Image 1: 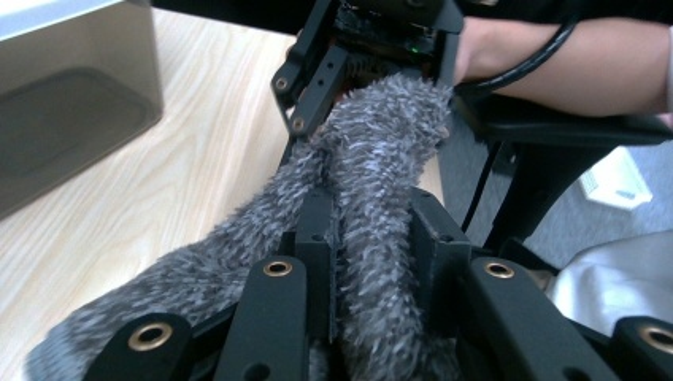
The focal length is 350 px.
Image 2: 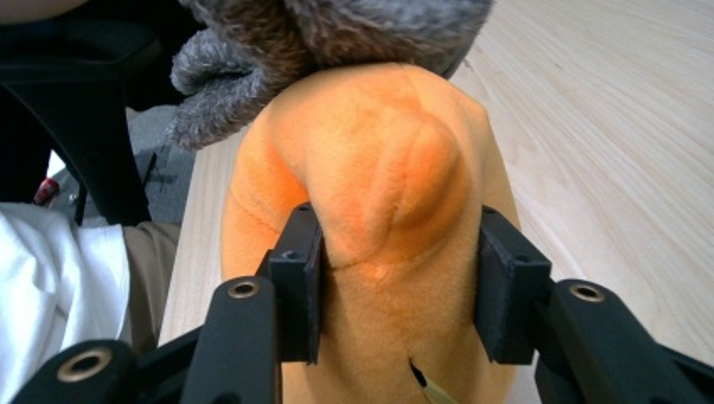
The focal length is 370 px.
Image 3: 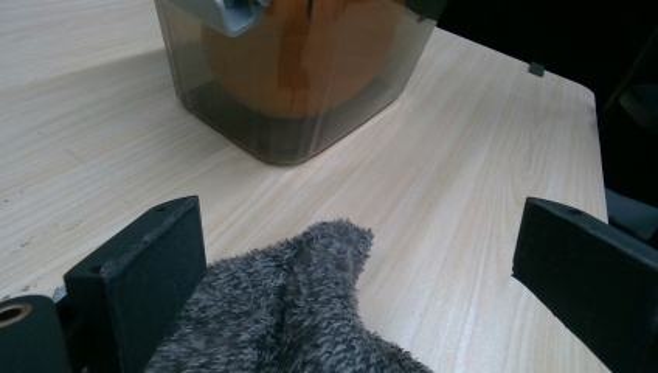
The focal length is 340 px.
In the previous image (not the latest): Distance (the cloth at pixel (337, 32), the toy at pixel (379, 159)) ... 0.049 metres
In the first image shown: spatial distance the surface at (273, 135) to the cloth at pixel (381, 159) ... 0.247 metres
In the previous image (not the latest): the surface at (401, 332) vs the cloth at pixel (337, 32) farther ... the cloth at pixel (337, 32)
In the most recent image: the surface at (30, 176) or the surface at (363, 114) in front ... the surface at (30, 176)
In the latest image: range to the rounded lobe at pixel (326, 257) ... 0.147 metres
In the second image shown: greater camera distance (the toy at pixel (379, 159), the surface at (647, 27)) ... the surface at (647, 27)
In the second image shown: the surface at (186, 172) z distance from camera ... 1.354 metres
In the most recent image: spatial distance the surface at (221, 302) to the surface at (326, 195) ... 0.106 metres
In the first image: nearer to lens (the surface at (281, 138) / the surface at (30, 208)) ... the surface at (30, 208)
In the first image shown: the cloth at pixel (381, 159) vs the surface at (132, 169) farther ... the surface at (132, 169)
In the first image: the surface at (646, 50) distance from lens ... 0.295 metres
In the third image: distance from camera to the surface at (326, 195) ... 0.227 metres
